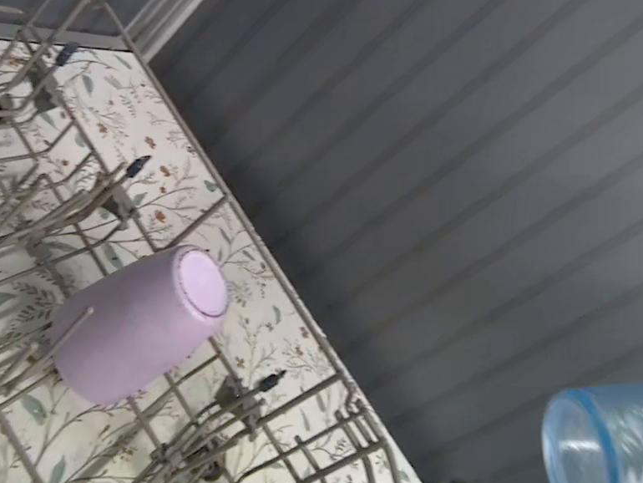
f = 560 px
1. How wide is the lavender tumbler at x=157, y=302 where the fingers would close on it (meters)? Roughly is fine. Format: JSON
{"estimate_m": 0.07}
